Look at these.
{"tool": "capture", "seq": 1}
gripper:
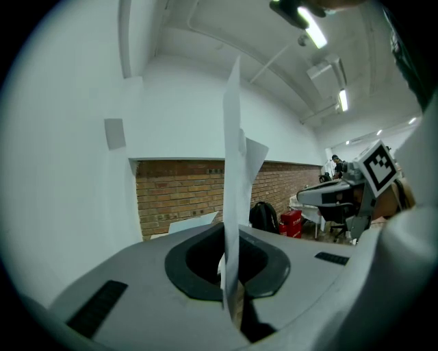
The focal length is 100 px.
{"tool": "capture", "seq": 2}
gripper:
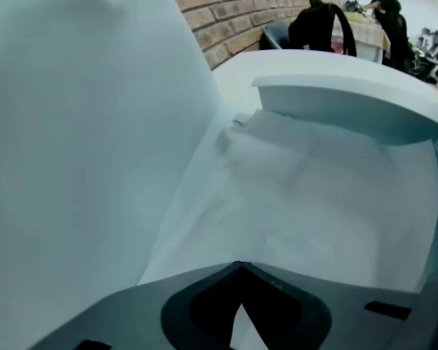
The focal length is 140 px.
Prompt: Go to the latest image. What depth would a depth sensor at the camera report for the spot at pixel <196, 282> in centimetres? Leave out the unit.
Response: 7

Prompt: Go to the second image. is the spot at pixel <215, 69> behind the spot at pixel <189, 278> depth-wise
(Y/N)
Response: Y.

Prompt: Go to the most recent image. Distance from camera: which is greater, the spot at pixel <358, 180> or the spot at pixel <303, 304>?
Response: spot at pixel <358, 180>

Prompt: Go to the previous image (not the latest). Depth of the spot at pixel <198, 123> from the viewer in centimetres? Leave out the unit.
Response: 99

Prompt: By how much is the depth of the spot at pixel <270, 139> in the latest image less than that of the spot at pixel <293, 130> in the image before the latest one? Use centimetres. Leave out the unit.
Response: 189

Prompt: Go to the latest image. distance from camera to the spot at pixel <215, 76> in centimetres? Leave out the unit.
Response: 34

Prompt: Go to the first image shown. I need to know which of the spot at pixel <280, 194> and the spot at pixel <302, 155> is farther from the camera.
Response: spot at pixel <302, 155>

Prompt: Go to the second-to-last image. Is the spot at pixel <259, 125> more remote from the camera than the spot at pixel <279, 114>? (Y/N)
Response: N.

